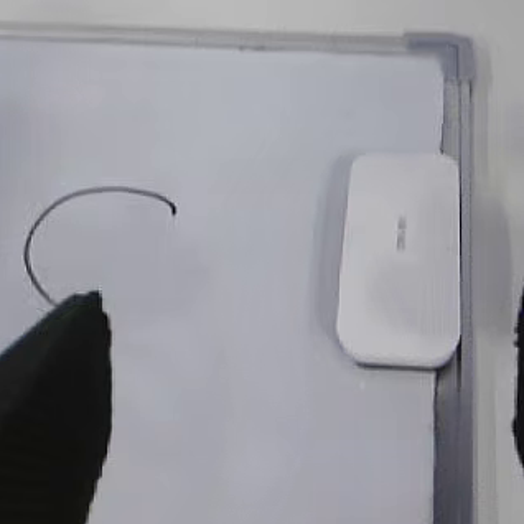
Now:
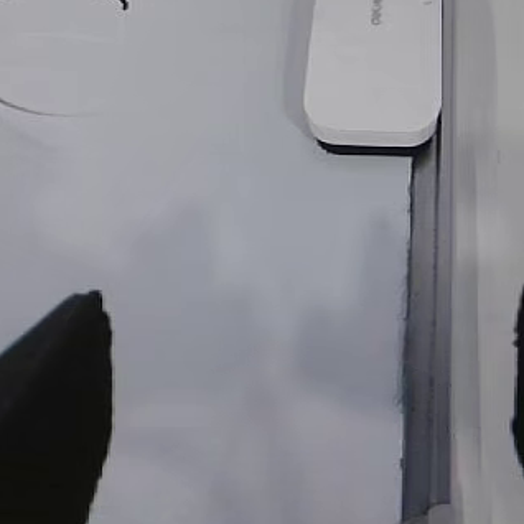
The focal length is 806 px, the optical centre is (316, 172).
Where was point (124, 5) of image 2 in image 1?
[173, 211]
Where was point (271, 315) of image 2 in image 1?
out of view
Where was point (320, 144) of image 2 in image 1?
[352, 360]
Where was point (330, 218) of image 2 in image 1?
[361, 437]
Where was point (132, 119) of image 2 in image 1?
[182, 330]
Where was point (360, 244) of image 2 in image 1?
[388, 466]
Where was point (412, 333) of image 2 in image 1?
out of view
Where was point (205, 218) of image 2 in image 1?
[248, 435]
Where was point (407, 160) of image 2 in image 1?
[431, 376]
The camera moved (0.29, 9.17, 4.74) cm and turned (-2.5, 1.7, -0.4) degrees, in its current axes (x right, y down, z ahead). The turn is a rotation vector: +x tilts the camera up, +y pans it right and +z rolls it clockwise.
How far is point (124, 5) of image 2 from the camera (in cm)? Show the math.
Same point in image 1: (173, 211)
Lens distortion: small
Without the rotation = (173, 211) rotated by (2.5, -1.7, 0.4) degrees = (148, 175)
Parallax in y = 175 - 5 = 170 px
Pixels from centre = 175 - 172 = 3 px
Depth = (focal length · move down - pixels from centre · move ahead) / parallax = (806 · 9.17 - 3 · 4.74) / 170 = (7391.02 - 14.22) / 170 = 7376.8 / 170 = 43.4 cm
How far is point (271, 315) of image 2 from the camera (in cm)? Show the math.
Same point in image 1: out of view, so can't triangulate
Estimated depth ≈ 32.7 cm
